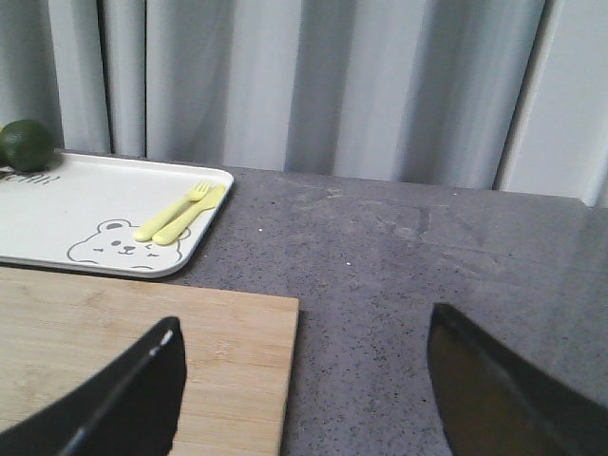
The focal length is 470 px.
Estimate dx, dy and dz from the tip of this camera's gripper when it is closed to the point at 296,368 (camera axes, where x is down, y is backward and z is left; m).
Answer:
(0.086, -0.251, 0.006)

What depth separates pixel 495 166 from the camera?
72.0cm

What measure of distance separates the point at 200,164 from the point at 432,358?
68.0 centimetres

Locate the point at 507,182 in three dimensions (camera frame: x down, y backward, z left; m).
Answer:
(-0.052, -0.716, -0.314)

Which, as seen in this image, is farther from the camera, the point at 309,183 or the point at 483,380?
the point at 309,183

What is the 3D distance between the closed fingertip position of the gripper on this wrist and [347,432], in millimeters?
234

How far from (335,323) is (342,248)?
0.13 m

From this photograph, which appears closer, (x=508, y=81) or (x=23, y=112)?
(x=508, y=81)

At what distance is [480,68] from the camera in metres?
0.67

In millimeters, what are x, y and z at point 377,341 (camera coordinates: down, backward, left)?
(106, -401, -65)

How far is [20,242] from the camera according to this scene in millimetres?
492

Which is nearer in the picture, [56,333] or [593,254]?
[56,333]

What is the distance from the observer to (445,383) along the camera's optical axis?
104 millimetres

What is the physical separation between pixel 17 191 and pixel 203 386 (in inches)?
16.69

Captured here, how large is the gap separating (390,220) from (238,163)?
298 mm

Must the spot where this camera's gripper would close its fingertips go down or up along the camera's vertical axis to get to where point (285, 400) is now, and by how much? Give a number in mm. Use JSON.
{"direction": "down", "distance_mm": 93}

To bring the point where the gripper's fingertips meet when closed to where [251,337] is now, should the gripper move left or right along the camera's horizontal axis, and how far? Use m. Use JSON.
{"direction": "left", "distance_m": 0.042}

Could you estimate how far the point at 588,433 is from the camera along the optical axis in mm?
63

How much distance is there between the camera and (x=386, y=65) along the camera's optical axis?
26.47 inches

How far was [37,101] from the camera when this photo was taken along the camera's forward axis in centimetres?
75.4

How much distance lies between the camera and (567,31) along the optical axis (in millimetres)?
613

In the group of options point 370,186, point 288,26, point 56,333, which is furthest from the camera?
point 370,186

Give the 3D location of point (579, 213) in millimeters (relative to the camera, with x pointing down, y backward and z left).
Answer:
(-5, -666, -393)

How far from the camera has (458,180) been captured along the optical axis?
0.74 metres

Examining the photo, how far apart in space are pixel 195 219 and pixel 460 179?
1.384 ft

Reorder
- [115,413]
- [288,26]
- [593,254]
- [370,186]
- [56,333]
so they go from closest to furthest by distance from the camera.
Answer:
[115,413]
[56,333]
[593,254]
[288,26]
[370,186]

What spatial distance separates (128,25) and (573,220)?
2.201 ft
